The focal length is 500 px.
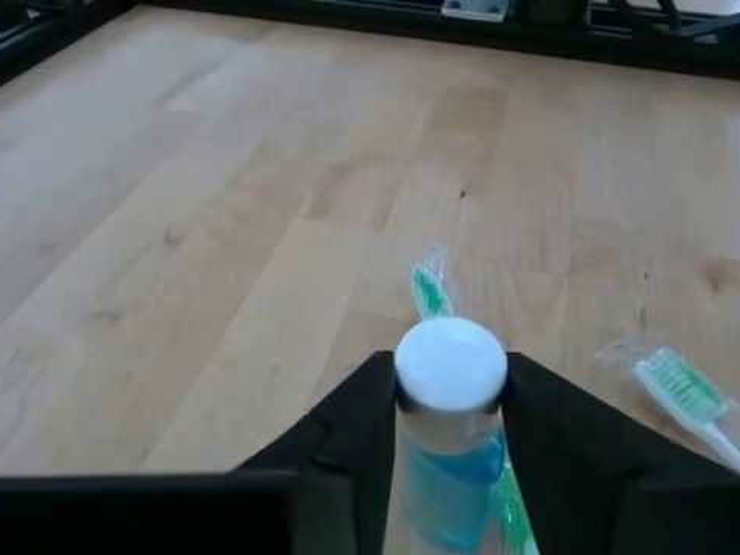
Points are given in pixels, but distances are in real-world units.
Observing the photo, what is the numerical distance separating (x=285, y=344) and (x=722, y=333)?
0.612ft

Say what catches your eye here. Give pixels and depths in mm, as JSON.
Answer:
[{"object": "green-and-white toothbrush", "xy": [429, 289], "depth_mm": 225}]

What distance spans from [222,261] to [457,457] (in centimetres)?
17.1

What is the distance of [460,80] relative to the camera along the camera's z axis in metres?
0.360

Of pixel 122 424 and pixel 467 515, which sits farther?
pixel 122 424

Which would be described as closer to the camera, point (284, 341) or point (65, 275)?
point (284, 341)

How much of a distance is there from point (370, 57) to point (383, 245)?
208 millimetres

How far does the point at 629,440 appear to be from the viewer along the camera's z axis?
0.065m

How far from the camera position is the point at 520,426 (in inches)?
3.56

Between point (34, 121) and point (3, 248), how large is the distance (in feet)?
0.407

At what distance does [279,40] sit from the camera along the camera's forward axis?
41.1cm

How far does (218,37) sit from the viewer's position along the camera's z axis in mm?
417

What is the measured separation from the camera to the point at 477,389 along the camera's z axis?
92mm

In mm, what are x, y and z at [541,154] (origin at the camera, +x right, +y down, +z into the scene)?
(104, -74, 296)

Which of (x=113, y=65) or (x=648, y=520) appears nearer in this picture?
(x=648, y=520)

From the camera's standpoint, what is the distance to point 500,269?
234 mm

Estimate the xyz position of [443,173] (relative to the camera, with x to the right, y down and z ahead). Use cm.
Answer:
(4.2, -6.0, 28.5)

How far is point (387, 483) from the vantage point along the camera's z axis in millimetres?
86
